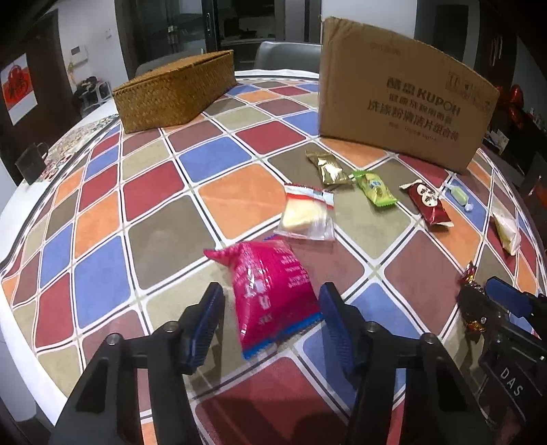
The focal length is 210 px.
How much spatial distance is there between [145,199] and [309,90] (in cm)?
39.0

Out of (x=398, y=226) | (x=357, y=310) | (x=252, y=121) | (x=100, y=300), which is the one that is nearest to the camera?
(x=357, y=310)

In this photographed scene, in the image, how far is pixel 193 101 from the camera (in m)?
0.269

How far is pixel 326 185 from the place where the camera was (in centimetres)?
18.1

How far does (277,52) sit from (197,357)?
0.766m

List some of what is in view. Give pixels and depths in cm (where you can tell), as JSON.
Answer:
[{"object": "clear-wrapped pale cake", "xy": [307, 215]}, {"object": "pink snack packet", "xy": [271, 294], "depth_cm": 9.4}]

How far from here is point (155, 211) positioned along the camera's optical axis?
0.169 metres

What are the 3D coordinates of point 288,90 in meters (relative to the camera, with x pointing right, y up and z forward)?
(0.037, 0.295, 0.364)

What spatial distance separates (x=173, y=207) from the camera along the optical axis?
17.1 cm

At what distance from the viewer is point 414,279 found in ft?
0.411

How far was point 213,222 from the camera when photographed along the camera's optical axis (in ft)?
0.523

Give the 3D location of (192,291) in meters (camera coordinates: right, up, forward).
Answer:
(-0.051, -0.038, 0.126)

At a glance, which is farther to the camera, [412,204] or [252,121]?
[252,121]

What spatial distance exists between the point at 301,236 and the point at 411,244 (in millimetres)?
94

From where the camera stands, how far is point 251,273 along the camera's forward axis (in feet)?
0.319

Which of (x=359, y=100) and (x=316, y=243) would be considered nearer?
(x=316, y=243)

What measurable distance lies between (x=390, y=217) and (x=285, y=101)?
11.02 inches

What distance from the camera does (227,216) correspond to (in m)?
0.162
